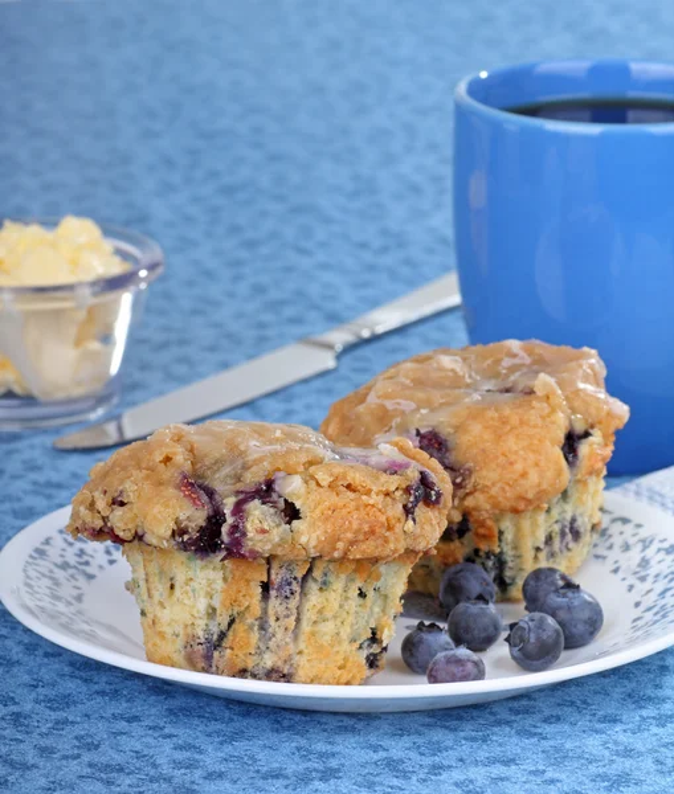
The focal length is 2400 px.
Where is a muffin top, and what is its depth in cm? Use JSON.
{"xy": [266, 495], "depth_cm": 51.0}
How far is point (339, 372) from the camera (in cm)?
73.6
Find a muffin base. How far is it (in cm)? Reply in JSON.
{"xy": [266, 613], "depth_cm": 52.0}
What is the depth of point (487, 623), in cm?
54.2
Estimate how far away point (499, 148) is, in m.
0.65
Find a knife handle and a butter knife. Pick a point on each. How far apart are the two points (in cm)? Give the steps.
Knife handle: pixel (393, 314), depth ≈ 76.8 cm
Butter knife: pixel (265, 372), depth ≈ 72.6 cm
Difference in the image plane ≈ 4.4 cm
Depth difference = 76.8 - 72.6 = 4.2 cm
Total distance = √(difference in the image plane² + depth difference²) = √(4.4² + 4.2²) = 6.1 cm
